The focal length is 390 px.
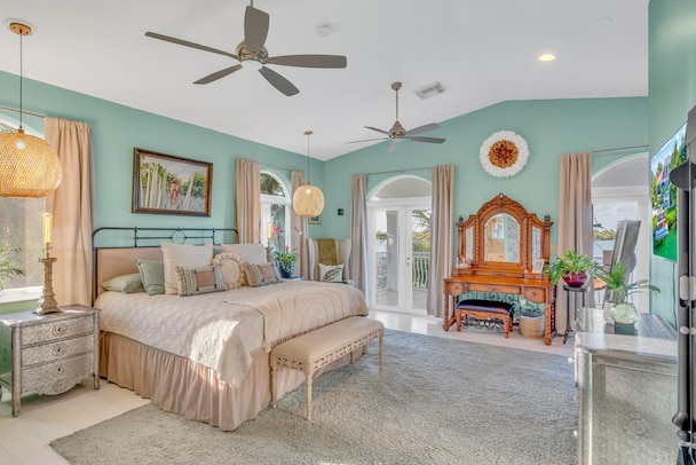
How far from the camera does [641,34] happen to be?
334cm

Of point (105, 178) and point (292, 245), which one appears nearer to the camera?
point (105, 178)

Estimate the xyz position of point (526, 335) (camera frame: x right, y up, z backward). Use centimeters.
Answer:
(233, -134, -514)

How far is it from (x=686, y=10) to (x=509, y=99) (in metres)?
3.57

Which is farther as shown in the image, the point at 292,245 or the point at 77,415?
the point at 292,245

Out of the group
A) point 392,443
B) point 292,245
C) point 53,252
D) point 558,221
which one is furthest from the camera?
point 292,245

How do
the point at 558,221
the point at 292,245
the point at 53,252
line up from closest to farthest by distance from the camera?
the point at 53,252
the point at 558,221
the point at 292,245

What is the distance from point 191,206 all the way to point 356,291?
2.34 m

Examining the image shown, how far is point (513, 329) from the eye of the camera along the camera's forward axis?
5.53 metres

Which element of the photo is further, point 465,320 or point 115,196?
point 465,320

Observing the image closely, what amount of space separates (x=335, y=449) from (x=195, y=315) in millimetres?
1418

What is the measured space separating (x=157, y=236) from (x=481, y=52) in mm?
4052

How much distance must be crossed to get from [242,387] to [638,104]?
18.2 feet

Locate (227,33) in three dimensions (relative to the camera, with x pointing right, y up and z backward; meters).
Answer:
(-0.95, 1.56, -3.06)

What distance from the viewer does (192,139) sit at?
4897 mm

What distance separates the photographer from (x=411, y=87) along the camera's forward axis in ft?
15.1

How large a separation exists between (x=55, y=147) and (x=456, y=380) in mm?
4267

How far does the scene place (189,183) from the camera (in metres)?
4.82

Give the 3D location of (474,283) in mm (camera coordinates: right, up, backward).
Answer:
(1724, -695, -5351)

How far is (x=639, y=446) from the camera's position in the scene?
163cm

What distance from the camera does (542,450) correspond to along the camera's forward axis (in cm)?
251

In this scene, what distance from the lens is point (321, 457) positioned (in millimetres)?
2407

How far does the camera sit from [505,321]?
504cm
